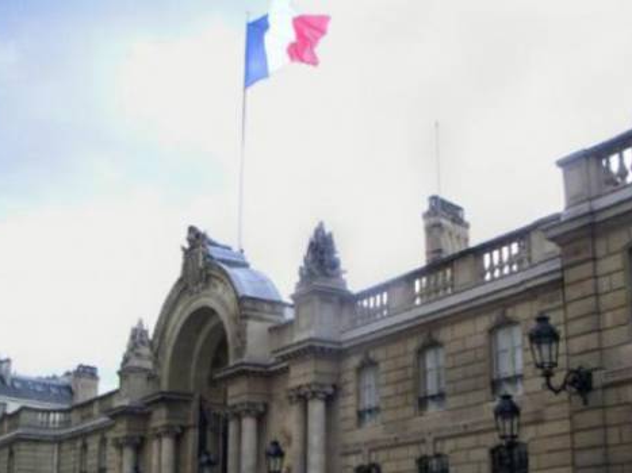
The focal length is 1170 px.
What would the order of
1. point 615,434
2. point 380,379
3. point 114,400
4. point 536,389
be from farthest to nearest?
point 114,400, point 380,379, point 536,389, point 615,434

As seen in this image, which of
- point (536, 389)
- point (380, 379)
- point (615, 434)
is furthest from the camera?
point (380, 379)

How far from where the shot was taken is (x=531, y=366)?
2600cm

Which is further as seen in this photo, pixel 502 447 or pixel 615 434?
pixel 502 447

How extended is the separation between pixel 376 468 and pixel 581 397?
9201mm

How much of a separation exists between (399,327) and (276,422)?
23.0 ft

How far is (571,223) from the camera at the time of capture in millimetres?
23520

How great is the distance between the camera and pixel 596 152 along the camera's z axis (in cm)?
2371

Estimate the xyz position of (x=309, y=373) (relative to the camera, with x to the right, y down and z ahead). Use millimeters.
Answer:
(-190, 3849, 32906)

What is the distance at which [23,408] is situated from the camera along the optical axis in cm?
5811

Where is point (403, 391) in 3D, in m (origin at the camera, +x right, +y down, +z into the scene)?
(2.26, 3.98, 30.18)

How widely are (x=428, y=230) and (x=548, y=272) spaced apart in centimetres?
1102

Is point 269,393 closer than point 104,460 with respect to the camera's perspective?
Yes

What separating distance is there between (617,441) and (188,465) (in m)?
23.0

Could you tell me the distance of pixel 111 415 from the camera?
150 feet

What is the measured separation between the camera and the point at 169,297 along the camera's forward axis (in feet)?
139

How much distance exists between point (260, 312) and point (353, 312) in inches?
191

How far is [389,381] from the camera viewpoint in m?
30.8

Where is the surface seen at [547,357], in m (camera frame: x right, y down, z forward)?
(4.04, 2.12, 20.56)

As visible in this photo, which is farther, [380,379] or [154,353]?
[154,353]

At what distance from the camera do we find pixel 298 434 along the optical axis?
33.2 metres

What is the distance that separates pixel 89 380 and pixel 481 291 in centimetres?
5239

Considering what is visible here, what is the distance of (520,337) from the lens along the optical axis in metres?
26.7
